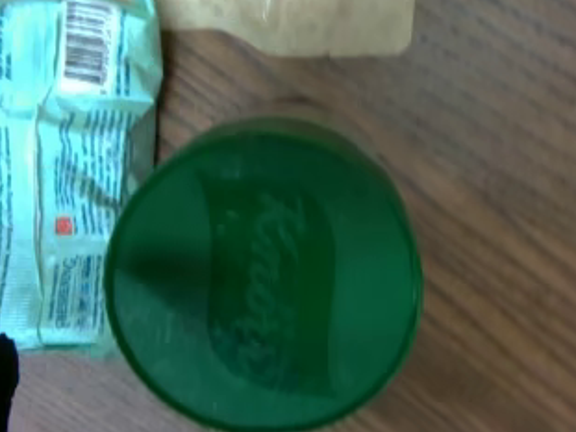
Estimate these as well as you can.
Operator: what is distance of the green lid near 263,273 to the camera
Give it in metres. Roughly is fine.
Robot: Approximately 0.12 m
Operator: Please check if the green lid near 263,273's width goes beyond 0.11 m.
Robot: No
